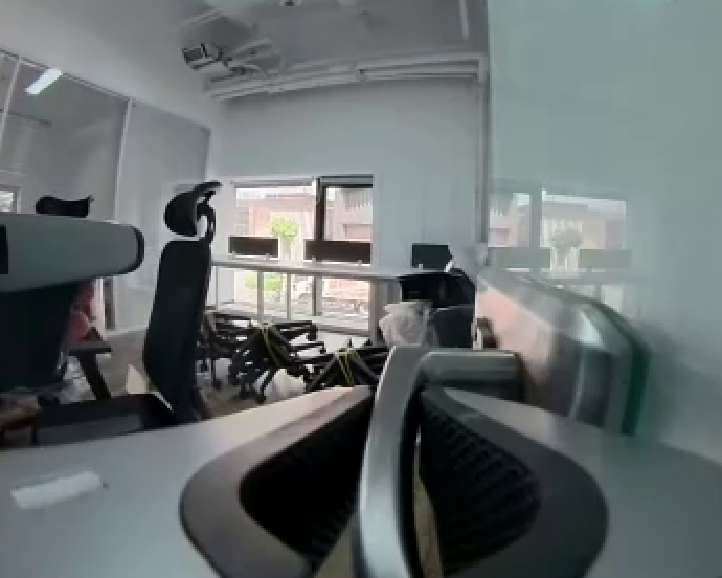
The surface at <287, 220> sits 4.09 meters from the camera.
The camera's distance to the surface at <381, 179> comes out to 3.42 meters.
The distance separating the surface at <381, 179> and the surface at <143, 99> is roughly 2.89 meters.
From the lens, the surface at <143, 99> is about 2.85 meters away.
The estimated depth of the surface at <310, 120> from the camera is 3.63 meters.
The surface at <321, 11> is at a depth of 2.92 meters.
